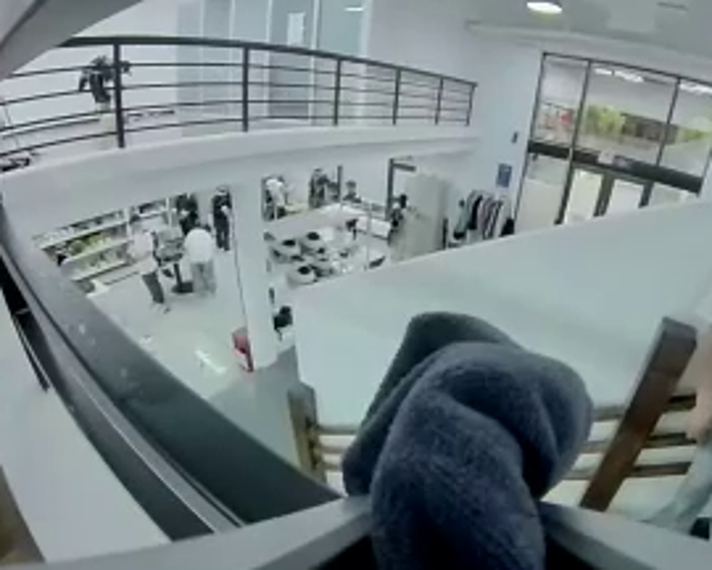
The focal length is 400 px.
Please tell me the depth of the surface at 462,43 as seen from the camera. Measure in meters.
6.712

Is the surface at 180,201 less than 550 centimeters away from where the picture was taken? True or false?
false

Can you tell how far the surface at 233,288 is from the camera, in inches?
295.1

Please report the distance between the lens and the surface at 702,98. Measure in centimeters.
480.3

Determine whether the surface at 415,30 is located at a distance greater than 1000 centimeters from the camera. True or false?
false

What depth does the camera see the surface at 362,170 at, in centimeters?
986.7

